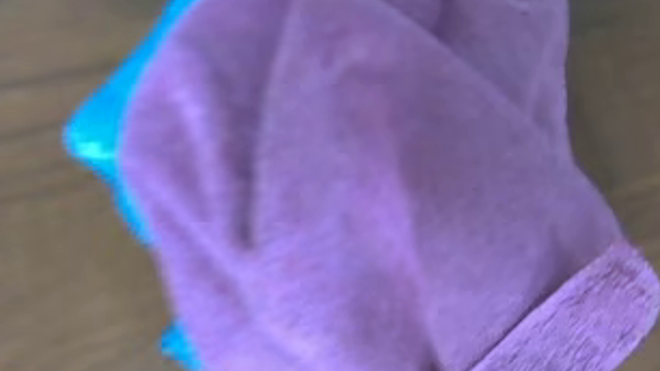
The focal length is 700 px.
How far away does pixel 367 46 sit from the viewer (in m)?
0.22

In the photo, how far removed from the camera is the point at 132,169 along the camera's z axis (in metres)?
0.26

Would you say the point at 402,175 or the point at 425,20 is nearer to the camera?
the point at 402,175

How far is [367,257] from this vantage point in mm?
223

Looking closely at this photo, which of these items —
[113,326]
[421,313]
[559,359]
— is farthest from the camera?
[113,326]

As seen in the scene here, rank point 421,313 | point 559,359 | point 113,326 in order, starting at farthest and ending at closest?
1. point 113,326
2. point 421,313
3. point 559,359

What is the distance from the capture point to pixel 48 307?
0.959 feet

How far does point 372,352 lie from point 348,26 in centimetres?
10.6

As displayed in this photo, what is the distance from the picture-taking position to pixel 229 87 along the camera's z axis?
0.813 feet

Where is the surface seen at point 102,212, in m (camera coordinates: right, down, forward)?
(-0.090, 0.011, 0.298)

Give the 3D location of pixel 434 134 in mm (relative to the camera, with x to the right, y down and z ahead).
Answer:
(33, -16, 213)

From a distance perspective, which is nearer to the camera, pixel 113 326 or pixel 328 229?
pixel 328 229

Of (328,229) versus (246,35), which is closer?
(328,229)

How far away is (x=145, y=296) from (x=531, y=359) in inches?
6.22

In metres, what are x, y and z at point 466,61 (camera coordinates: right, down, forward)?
(0.047, -0.042, 0.234)

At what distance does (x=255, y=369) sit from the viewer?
9.86 inches

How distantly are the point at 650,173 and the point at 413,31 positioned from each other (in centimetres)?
12.0

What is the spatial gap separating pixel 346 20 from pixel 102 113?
11.9 centimetres

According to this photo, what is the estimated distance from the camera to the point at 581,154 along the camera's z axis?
0.897ft

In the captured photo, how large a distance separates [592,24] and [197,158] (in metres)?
0.17

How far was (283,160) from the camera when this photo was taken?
22.5 cm

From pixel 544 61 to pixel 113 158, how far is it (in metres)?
0.17

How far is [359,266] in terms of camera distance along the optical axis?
0.22m
